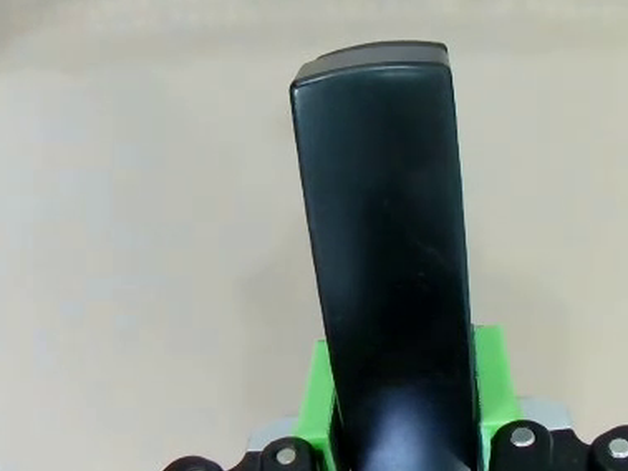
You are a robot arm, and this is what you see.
### Tell me how far into the scene the spot at (73, 307) sits, measured from the camera.
~400 millimetres

### What's the depth to the spot at (585, 204)?
~344 millimetres

### The spot at (585, 204) from the spot at (542, 22), distance?
~115 millimetres

### Estimate how far from the lens the spot at (517, 108) is.
~338 millimetres

### what depth is the spot at (456, 378) at
~111 millimetres

